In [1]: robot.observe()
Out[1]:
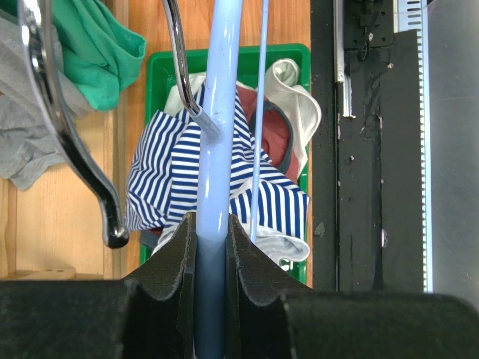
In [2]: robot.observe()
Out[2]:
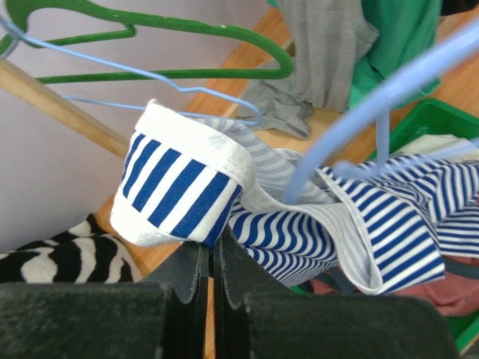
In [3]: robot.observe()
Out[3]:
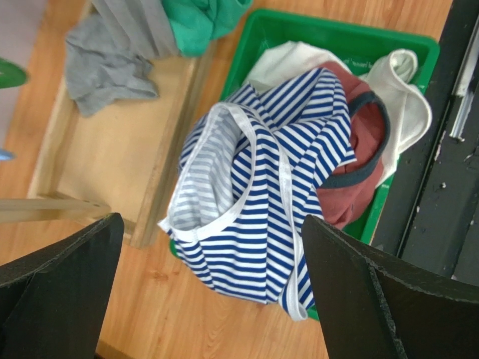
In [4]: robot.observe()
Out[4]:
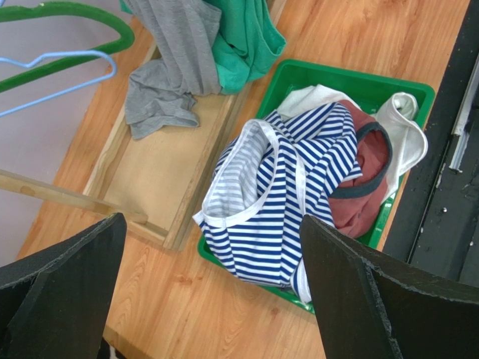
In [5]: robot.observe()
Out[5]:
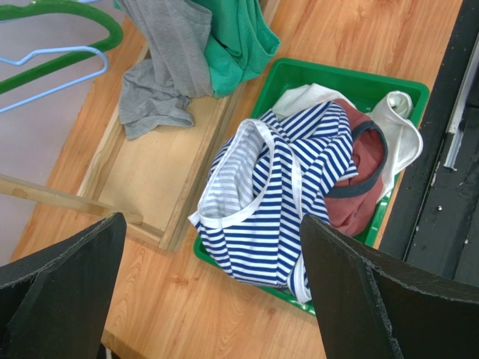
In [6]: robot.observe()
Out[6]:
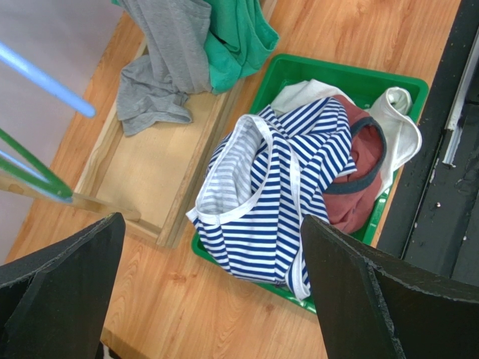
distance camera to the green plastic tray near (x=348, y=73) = 21.0 inches.
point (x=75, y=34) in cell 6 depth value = 27.5 inches.
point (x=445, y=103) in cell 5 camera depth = 21.8 inches.
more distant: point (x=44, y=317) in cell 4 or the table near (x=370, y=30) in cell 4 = The table near (x=370, y=30) in cell 4.
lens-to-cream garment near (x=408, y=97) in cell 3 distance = 15.6 inches.
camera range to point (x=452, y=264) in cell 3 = 17.1 inches.
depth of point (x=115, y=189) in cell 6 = 25.9 inches.
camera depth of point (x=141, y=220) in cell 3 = 19.2 inches.
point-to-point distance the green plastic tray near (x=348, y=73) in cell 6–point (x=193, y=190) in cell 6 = 12.8 inches.
